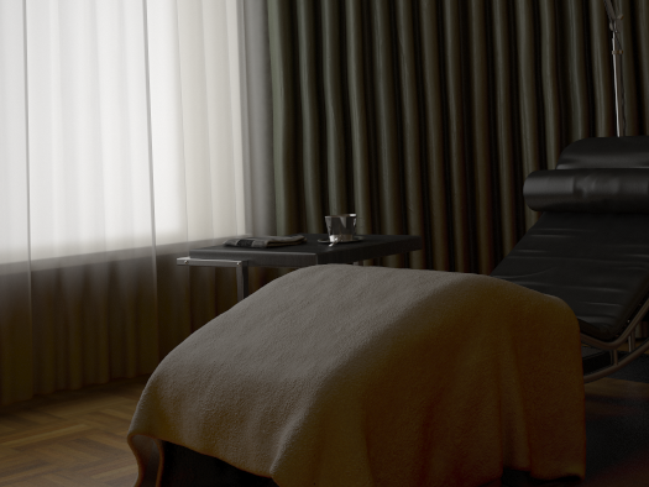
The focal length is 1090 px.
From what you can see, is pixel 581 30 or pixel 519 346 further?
pixel 581 30

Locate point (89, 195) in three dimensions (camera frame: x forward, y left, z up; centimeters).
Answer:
(388, 80, 17)

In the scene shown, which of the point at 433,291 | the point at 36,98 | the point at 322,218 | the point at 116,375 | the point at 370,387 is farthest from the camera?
the point at 322,218

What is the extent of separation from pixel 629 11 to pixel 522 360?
2100 mm

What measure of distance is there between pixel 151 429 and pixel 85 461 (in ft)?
2.13

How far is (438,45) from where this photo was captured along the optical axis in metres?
4.20

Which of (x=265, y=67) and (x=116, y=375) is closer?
(x=116, y=375)

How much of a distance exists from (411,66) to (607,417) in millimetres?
1626

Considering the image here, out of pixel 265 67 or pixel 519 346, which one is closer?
pixel 519 346

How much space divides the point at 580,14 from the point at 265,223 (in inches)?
58.4

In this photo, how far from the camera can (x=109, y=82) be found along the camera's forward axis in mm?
3910

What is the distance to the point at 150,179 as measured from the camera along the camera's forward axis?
3989 millimetres

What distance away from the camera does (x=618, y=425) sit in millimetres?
3071

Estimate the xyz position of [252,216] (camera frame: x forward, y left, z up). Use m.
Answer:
(4.29, 0.27, 0.11)

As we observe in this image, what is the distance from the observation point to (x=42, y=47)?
3.72 metres

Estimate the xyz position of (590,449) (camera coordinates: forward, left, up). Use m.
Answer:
(2.88, -0.69, -0.53)

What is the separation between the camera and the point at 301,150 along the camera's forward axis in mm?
4335

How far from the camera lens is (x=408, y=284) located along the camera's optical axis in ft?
8.10

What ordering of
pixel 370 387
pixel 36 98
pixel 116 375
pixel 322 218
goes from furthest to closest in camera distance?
pixel 322 218 → pixel 116 375 → pixel 36 98 → pixel 370 387

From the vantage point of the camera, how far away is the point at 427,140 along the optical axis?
4.24m

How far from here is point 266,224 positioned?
4364 millimetres

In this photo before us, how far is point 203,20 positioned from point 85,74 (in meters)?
0.52

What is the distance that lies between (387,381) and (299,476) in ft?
0.84
